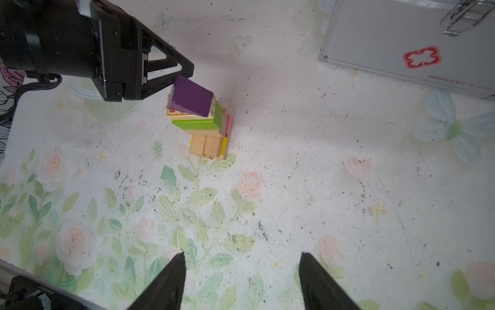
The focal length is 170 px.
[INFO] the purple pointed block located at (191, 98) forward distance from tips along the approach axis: 14.3 centimeters
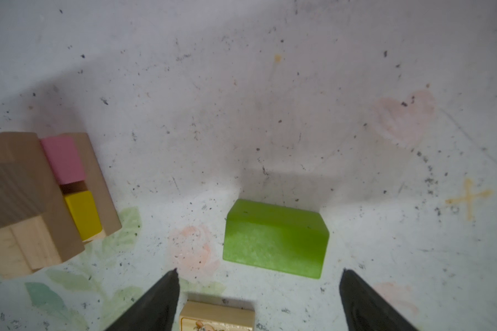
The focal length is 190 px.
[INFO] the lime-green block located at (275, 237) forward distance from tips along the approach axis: 2.0 centimeters
